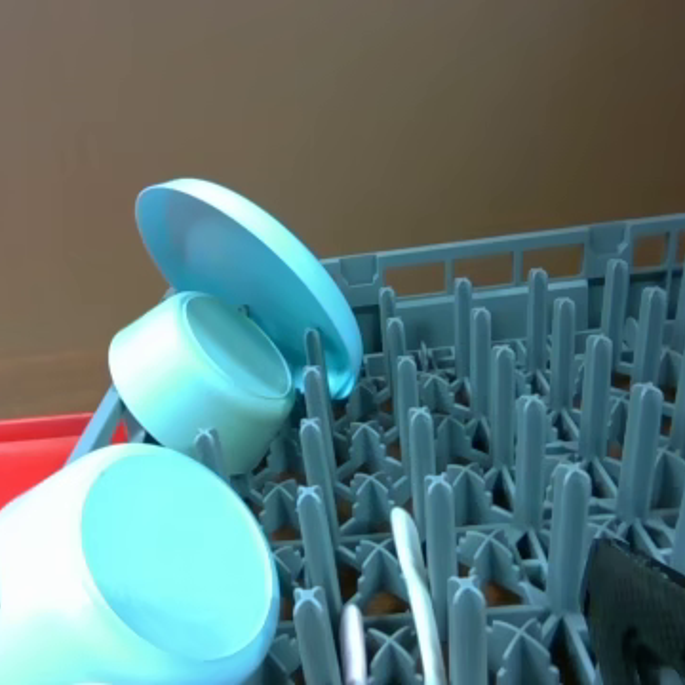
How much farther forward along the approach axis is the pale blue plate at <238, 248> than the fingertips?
around 27.9 centimeters
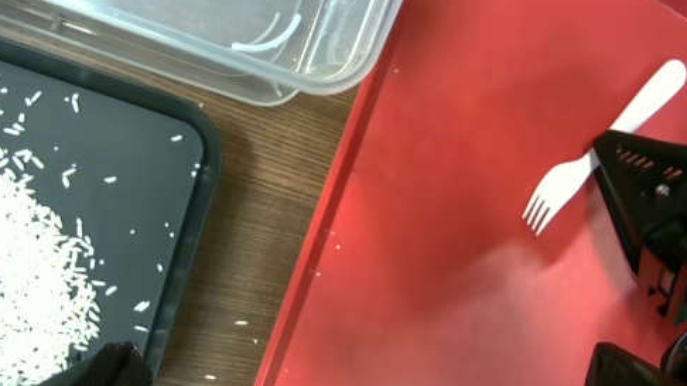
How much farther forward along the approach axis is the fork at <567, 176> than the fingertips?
around 20.6 centimeters
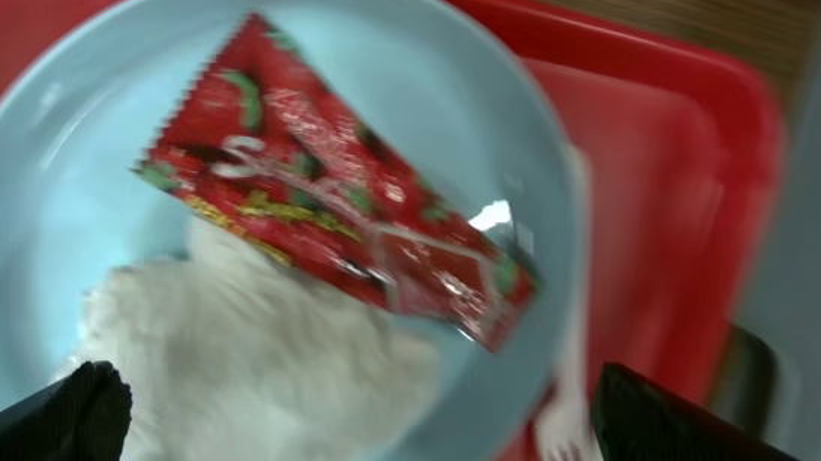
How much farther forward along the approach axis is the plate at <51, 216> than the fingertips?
around 4.3 centimeters
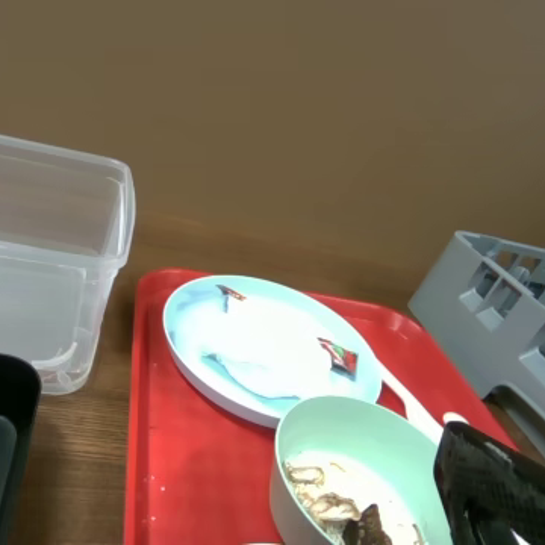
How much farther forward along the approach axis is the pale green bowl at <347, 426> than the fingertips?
around 17.6 centimeters
